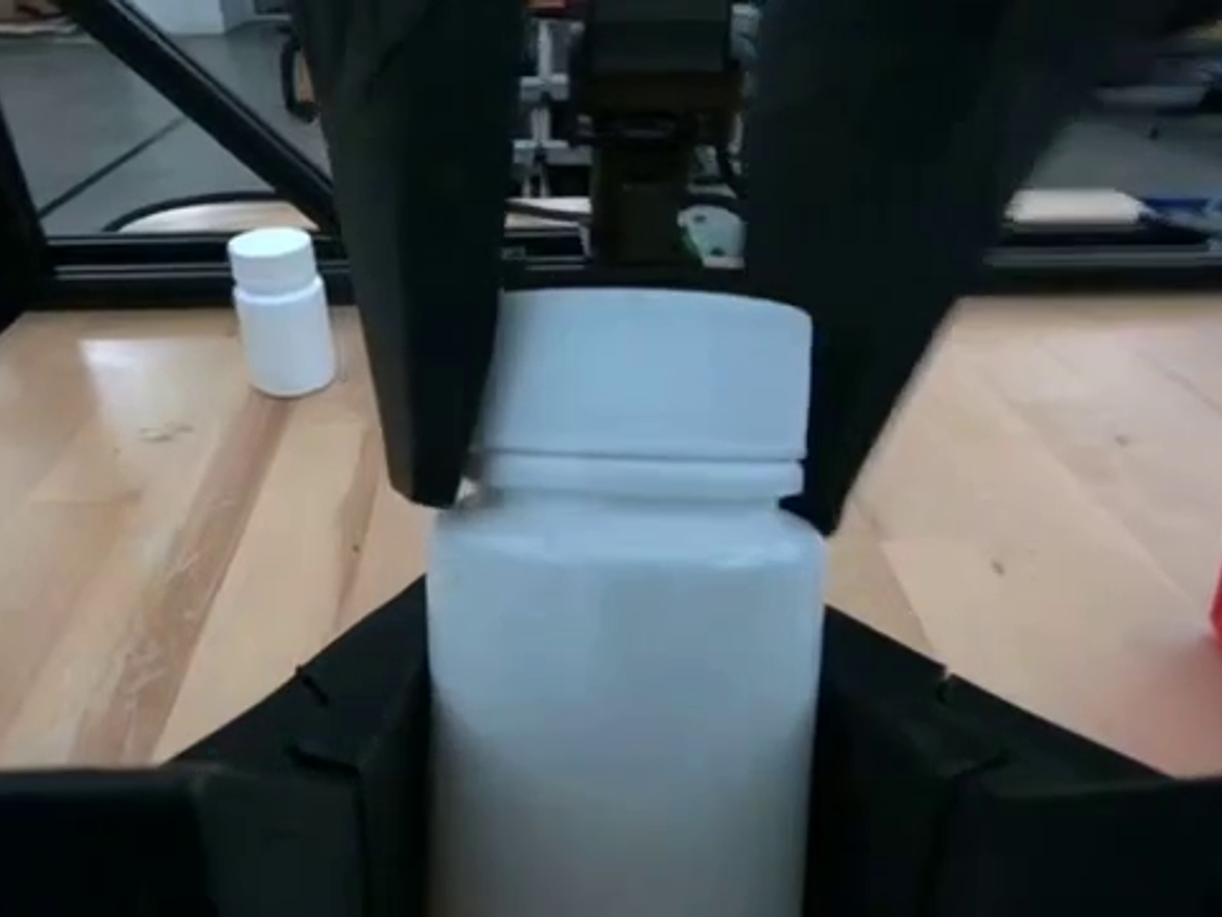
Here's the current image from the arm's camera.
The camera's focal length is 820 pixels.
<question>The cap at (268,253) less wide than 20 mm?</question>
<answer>No.</answer>
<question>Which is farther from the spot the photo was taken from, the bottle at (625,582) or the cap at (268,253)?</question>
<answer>I'd go with the cap.</answer>
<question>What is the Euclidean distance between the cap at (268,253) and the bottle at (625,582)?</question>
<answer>Looks like 32.5 cm.</answer>
